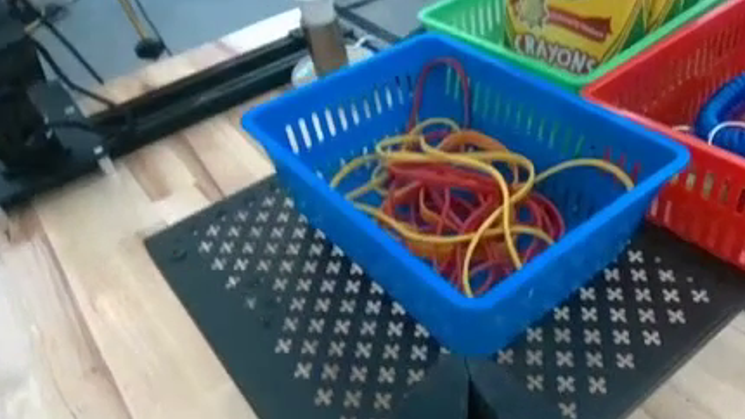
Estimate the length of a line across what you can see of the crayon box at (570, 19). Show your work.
Real size ~ 7.6 cm
Opposite edges: (506, 19), (647, 19)
Size in the image = 647 - 506 = 141 px
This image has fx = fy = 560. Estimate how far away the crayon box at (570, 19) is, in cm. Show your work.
Distance from the camera = focal length * real size / size in the image = 560 * 7.6 / 141 = 30.2 cm
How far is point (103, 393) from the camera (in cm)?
39.0
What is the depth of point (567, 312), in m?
0.23
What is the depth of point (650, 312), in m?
0.23
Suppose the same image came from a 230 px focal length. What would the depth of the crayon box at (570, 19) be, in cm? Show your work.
Distance from the camera = focal length * real size / size in the image = 230 * 7.6 / 141 = 12.4 cm
